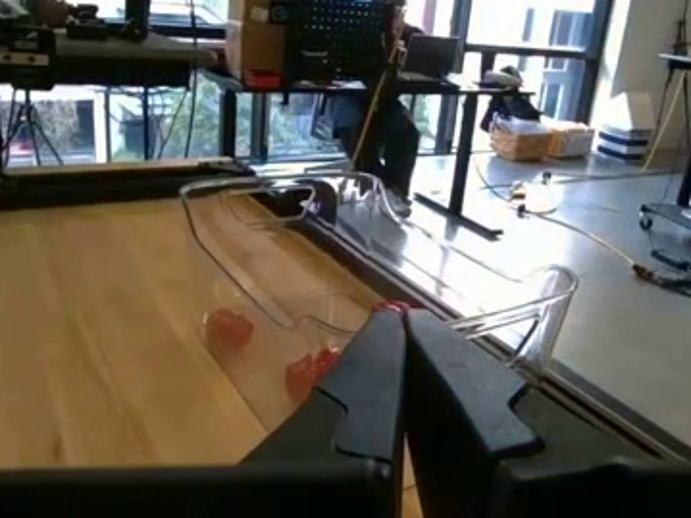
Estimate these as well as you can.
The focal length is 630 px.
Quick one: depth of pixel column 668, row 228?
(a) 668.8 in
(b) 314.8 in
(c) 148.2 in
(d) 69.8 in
(c)
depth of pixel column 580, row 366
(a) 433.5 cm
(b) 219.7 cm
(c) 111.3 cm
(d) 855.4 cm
(b)
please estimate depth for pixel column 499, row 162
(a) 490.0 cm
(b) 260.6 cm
(a)
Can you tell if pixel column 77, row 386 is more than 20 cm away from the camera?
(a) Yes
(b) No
(a)
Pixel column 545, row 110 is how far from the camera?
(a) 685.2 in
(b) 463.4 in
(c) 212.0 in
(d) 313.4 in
(c)
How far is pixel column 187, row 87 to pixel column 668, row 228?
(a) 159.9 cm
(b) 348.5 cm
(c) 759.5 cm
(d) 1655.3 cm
(b)
